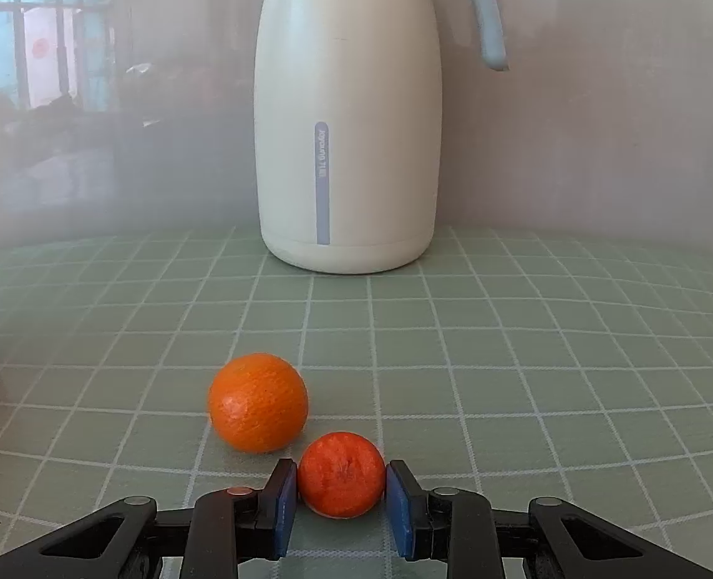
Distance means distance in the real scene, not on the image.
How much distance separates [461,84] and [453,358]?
257 mm

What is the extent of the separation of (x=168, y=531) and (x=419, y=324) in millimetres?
196

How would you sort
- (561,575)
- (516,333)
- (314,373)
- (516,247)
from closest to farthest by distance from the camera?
(561,575) → (314,373) → (516,333) → (516,247)

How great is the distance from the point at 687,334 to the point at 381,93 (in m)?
0.25

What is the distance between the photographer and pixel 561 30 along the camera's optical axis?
342 millimetres

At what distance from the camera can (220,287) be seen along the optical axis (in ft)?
0.98

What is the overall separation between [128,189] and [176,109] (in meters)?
0.09

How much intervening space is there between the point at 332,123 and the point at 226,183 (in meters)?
0.18

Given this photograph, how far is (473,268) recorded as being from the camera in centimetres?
32.5

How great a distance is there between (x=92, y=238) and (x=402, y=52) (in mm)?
314

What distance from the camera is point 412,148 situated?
286 millimetres

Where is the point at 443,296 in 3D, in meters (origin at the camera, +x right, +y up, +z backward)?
(0.054, -0.003, -0.288)

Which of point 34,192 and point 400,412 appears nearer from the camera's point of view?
point 400,412

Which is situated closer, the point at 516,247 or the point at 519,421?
the point at 519,421

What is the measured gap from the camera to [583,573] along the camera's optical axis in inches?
2.34

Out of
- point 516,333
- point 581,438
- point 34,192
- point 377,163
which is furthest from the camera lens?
point 34,192

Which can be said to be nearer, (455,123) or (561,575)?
(561,575)

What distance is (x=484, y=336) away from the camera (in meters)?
0.25

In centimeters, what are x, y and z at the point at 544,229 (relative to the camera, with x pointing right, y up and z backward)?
(17.9, 6.2, -42.3)

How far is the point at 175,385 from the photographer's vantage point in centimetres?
21.0

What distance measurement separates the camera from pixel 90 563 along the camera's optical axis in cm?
5.9

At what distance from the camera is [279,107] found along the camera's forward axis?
10.75 inches

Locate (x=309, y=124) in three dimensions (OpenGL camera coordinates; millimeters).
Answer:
(-27, 99, -267)
